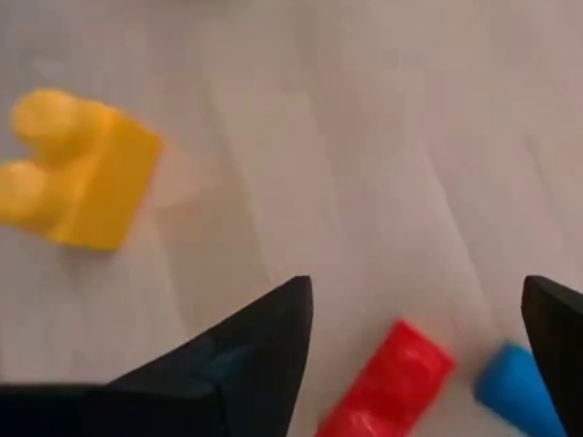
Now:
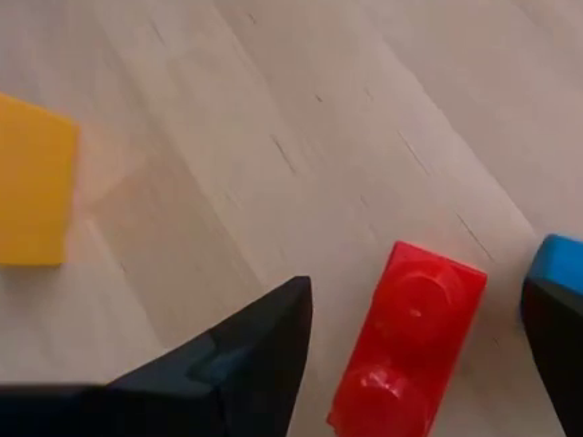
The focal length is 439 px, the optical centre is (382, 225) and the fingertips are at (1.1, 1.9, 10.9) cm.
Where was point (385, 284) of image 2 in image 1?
[380, 352]
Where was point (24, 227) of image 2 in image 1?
[105, 220]
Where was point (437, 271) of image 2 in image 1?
[422, 352]
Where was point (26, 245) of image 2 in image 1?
[101, 235]
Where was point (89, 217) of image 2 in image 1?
[152, 219]
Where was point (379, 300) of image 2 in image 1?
[373, 363]
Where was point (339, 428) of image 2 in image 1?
out of view
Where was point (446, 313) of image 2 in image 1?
[421, 385]
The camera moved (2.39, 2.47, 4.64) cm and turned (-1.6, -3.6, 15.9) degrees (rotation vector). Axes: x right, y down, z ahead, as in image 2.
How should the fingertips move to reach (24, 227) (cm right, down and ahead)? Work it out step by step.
In image 1: (105, 220)
Lens distortion: small
Without the rotation = (105, 220) rotated by (1.6, 3.6, -15.9) degrees = (149, 278)
Disparity in x = 149 - 24 = 125 px
Pixels from centre = 149 - 382 = -233 px
Depth = (focal length × move right - pixels from centre × move ahead) / disparity = (439 × 2.39 - (-233) × 4.64) / 125 = (1049.21 - (-1081.12)) / 125 = 2130.33 / 125 = 17.0 cm
Right of the camera ≈ -14.1 cm
Down from the camera ≈ 0.1 cm
From the fingertips = (right, down, depth) - fingertips = (-14.1, 0.1, 17.0) - (1.1, 1.9, 10.9) = (-15.2, -1.8, 6.1) cm
Between the fingers? no
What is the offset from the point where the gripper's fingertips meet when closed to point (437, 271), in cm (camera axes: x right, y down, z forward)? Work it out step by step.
In image 1: (422, 352)
Lens distortion: small
Without the rotation = (422, 352) rotated by (1.6, 3.6, -15.9) degrees = (481, 321)
Disparity in y = 321 - 271 = 50 px
Pixels from centre = 321 - 225 = 96 px
Depth = (focal length × move down - pixels from centre × move ahead) / disparity = (439 × 2.47 - 96 × 4.64) / 50 = (1084.33 - 445.44) / 50 = 638.89 / 50 = 12.8 cm
Right of the camera = (x - centre x) × depth / focal length = (437 - 382) × 12.8 / 439 = 1.6 cm
Down from the camera = (y - centre y) × depth / focal length = (271 - 225) × 12.8 / 439 = 1.3 cm
From the fingertips = (right, down, depth) - fingertips = (1.6, 1.3, 12.8) - (1.1, 1.9, 10.9) = (0.5, -0.6, 1.9) cm
Between the fingers? no
